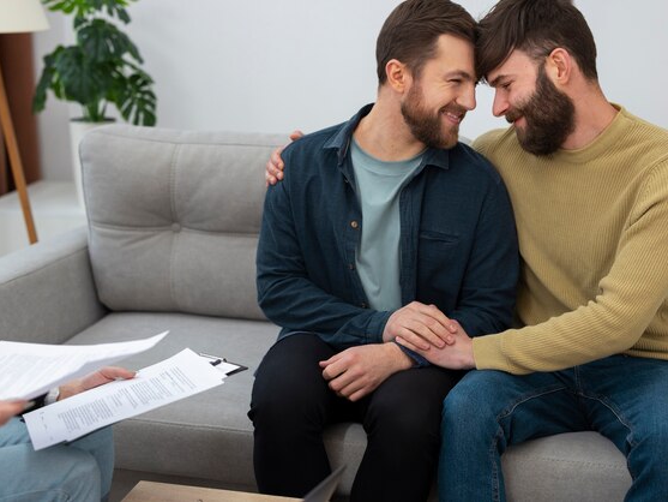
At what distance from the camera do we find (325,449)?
1.89m

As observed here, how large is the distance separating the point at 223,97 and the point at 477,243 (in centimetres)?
183

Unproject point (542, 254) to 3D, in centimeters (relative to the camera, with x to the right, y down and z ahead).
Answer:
(42, 1, 199)

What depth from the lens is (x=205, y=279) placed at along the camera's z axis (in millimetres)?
2477

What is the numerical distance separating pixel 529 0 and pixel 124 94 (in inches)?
75.2

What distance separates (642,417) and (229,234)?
114 centimetres

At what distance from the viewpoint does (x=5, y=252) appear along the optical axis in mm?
3579

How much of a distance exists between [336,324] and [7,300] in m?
0.80

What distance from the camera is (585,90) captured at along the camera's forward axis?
1916mm

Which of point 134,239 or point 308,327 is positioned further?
point 134,239

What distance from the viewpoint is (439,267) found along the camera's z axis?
2025 millimetres

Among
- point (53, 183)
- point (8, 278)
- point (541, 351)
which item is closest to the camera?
point (541, 351)

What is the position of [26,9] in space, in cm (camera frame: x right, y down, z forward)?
(-93, -73, 301)

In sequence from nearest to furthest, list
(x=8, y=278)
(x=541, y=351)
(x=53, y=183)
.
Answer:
(x=541, y=351)
(x=8, y=278)
(x=53, y=183)

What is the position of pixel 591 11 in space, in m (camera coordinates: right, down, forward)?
(0.83, -0.77, 3.19)

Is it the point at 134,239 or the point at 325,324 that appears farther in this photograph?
the point at 134,239

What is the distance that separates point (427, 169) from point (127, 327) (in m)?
0.91

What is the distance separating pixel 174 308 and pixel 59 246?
330 millimetres

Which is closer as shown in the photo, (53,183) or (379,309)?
(379,309)

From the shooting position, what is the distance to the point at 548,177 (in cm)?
197

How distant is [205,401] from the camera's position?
206cm

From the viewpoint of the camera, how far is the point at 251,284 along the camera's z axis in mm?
2453

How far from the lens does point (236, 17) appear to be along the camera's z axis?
11.5 ft
